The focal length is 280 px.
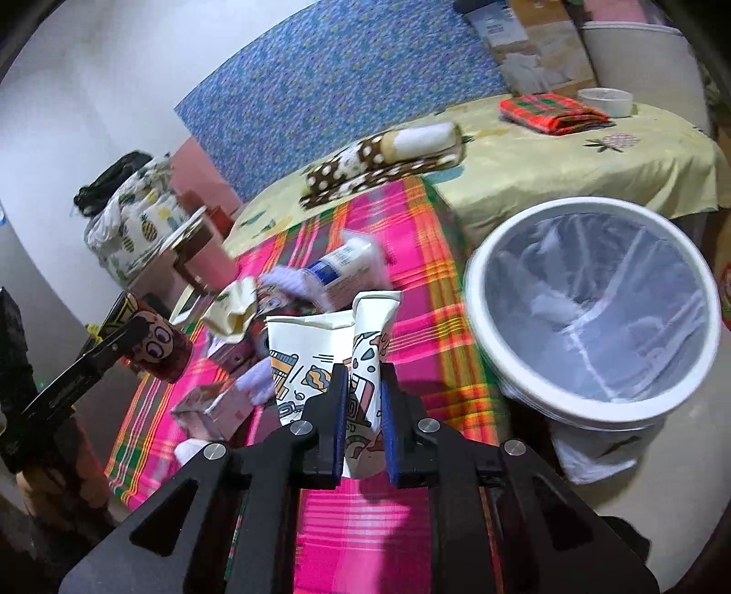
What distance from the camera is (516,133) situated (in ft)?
1.952

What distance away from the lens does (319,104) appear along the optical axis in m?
1.132

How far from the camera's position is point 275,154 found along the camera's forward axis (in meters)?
1.329

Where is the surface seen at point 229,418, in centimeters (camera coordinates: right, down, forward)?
(-11.1, 10.0, 21.3)

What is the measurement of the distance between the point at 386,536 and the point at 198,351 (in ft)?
1.223

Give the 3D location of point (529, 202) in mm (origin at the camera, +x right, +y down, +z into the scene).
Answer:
(320, -187, 429)

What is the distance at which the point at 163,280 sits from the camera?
1103 mm

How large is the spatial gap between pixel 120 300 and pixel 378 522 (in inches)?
9.41

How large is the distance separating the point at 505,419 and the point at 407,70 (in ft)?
4.686

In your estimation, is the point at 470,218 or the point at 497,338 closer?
the point at 497,338

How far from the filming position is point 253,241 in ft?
2.869

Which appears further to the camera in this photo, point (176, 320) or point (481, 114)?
point (481, 114)

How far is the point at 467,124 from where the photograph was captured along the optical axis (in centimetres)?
82.1

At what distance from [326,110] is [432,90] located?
530 millimetres

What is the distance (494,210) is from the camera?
46.2 centimetres

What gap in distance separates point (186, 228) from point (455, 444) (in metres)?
1.337

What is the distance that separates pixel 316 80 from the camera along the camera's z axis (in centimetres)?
104.0

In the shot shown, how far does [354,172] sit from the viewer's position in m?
0.729

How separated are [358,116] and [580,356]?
136.1 cm

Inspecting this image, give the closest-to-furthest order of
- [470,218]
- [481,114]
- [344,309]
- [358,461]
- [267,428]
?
[358,461]
[267,428]
[344,309]
[470,218]
[481,114]

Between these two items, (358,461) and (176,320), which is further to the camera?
(176,320)

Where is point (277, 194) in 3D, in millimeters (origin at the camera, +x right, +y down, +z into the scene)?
(-377, -513, 1222)

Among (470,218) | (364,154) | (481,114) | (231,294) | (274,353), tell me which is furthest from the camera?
(481,114)
